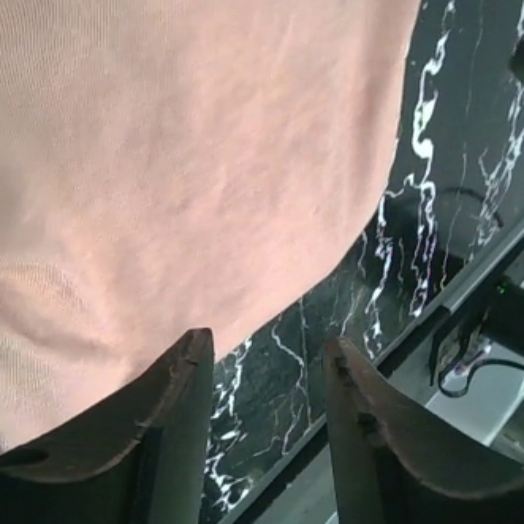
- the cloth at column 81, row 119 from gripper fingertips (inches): 3.1
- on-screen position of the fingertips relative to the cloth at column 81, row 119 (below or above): below
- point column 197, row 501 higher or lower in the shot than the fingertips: lower
